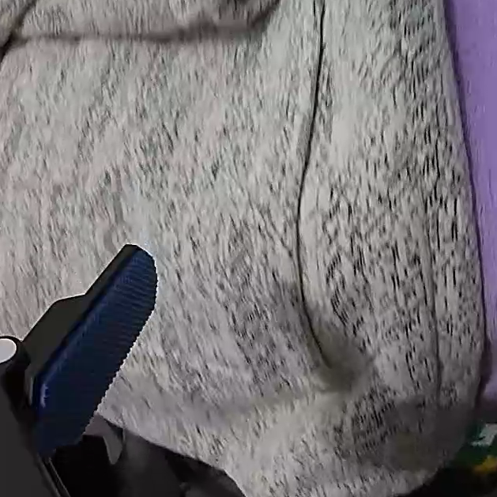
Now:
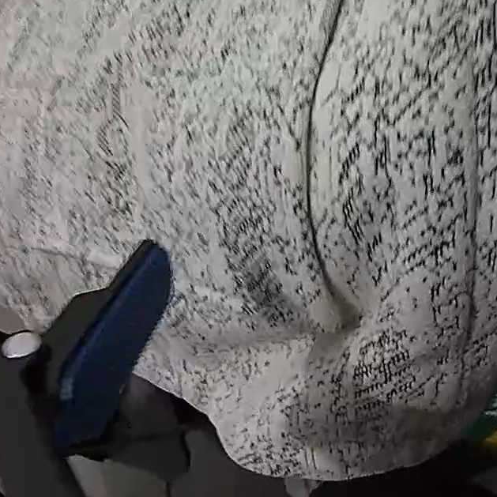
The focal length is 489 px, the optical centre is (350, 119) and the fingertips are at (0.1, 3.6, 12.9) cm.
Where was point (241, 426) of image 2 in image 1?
[259, 475]
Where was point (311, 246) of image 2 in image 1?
[308, 330]
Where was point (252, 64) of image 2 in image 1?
[241, 182]
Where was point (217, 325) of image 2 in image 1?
[230, 393]
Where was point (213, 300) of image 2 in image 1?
[226, 375]
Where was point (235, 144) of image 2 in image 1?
[237, 252]
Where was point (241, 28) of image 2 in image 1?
[226, 147]
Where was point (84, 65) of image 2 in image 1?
[82, 173]
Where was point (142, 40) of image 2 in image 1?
[137, 156]
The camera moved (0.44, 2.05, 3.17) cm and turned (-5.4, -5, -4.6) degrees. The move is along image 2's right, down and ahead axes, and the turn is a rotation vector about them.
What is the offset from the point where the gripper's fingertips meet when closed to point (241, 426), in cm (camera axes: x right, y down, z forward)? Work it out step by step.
Same point in image 1: (259, 475)
Lens distortion: too large to triangulate
Depth ≈ 14.1 cm
Right of the camera ≈ -3.8 cm
Down from the camera ≈ 10.6 cm
Offset = (right, down, depth) − fingertips = (-3.8, 10.6, 14.1) − (0.1, 3.6, 12.9) = (-3.9, 7.0, 1.2) cm
Would the fingertips close on that exact spot? no
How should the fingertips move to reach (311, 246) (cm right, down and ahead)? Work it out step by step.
Same point in image 1: (308, 330)
Lens distortion: too large to triangulate
Depth ≈ 12.1 cm
Right of the camera = (x − centre x) × depth / focal length = (311 − 350) × 12.1 / 489 = -1.0 cm
Down from the camera = (y − centre y) × depth / focal length = (246 − 119) × 12.1 / 489 = 3.1 cm
Offset = (right, down, depth) − fingertips = (-1.0, 3.1, 12.1) − (0.1, 3.6, 12.9) = (-1.1, -0.5, -0.8) cm
Would the fingertips close on that exact spot? yes
